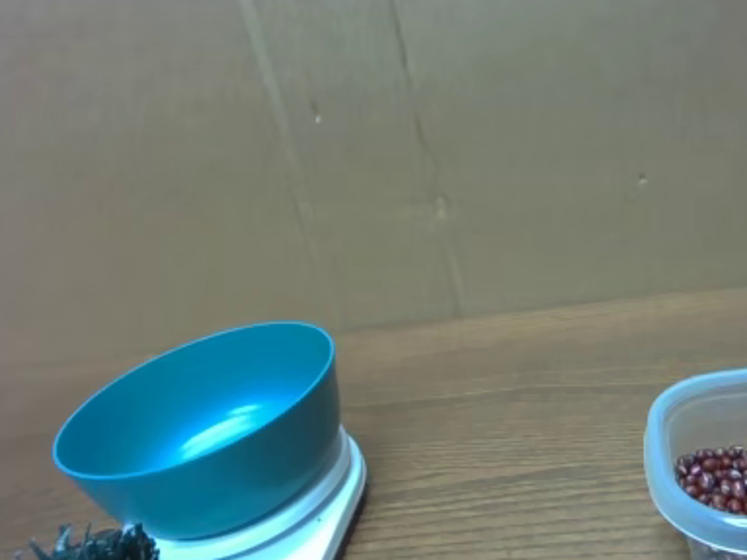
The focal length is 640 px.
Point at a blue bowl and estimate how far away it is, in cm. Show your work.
Pixel: (201, 459)
Endpoints: (90, 497), (334, 375)
Apparent span = √((334 − 90)² + (497 − 375)²) = 273 px
Actual span ≈ 13.8 cm
Depth = focal length × actual span / apparent span = 640 × 13.8 / 273 = 32.4 cm
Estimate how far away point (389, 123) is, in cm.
59.0
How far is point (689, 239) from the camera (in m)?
0.580
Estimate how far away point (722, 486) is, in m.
0.298
